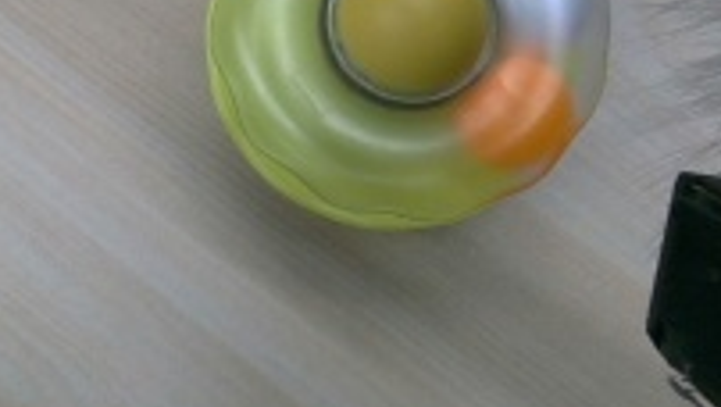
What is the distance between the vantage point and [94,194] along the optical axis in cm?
21.3

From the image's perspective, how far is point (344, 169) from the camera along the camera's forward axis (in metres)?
0.166

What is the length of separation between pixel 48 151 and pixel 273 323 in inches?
3.18

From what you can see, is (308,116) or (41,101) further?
(41,101)

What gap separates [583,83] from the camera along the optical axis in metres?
0.169

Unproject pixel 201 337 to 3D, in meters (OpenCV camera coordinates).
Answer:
(-0.044, 0.037, 0.214)

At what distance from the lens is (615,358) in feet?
0.726

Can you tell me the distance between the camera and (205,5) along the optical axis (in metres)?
0.217

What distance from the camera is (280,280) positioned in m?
0.216

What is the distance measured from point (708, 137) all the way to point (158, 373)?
16.0 cm

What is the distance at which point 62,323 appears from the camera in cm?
21.1

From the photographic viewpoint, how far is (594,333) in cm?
22.1

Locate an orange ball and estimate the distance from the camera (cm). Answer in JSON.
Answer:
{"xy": [519, 112], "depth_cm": 16.6}

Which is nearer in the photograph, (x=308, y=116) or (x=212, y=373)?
(x=308, y=116)

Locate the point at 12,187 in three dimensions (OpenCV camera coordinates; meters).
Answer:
(-0.100, -0.004, 0.211)

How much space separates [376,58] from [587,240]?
0.092 m

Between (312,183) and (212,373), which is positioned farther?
(212,373)
